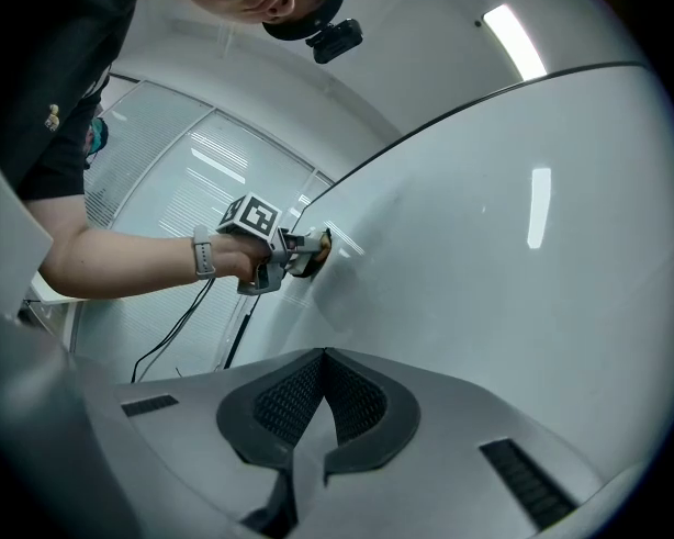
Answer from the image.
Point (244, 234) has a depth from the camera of 22.8 centimetres.
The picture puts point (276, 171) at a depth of 100.2 centimetres.
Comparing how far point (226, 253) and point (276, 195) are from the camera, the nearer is point (226, 253).
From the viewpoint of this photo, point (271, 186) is 99.5 centimetres away.
